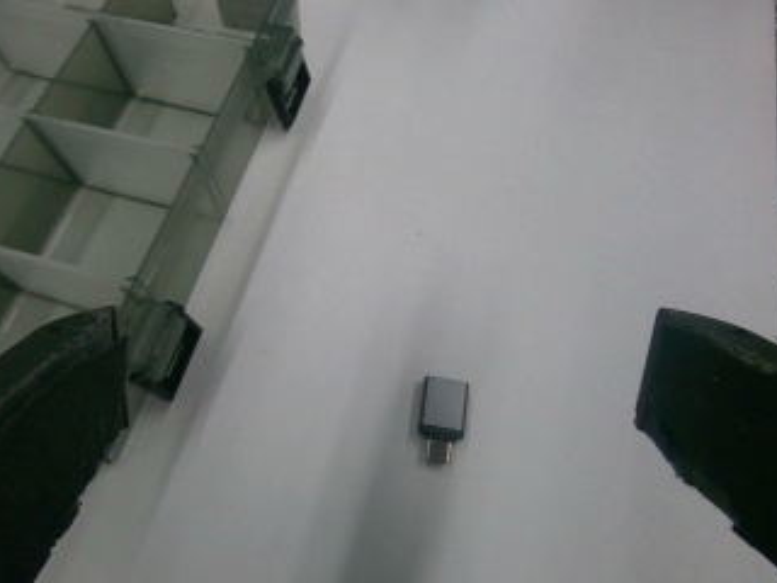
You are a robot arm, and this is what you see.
**Is the small grey USB adapter at <443, 397> small enough across to fit a 3cm opening? (yes/no)**
Yes

**How far is the small grey USB adapter at <443, 397> from me, looking through this camera?**
Around 17.2cm.

**Please estimate the real-world length of the small grey USB adapter at <443, 397>, taking its longest visible dimension.**
It's 2.6cm long.

